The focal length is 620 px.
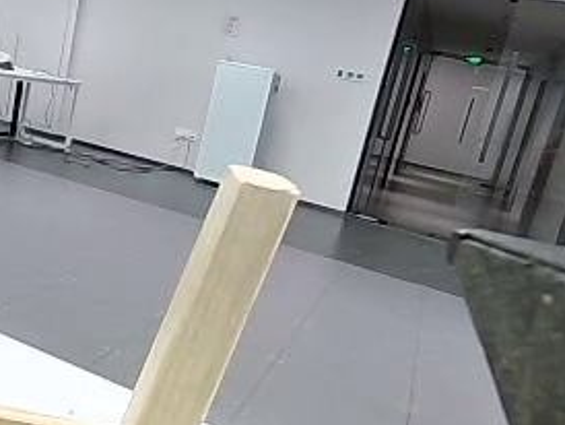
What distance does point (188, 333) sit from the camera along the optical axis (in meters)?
0.172

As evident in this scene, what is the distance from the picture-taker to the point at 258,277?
0.177 metres

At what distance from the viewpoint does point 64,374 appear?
478 mm

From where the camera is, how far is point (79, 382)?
47.4cm

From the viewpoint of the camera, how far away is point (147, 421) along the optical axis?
0.174 meters

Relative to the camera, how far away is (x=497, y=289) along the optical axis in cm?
8.9

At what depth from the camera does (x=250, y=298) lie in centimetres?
17.7

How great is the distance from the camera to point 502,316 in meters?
0.088

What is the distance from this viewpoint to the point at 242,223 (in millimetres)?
173
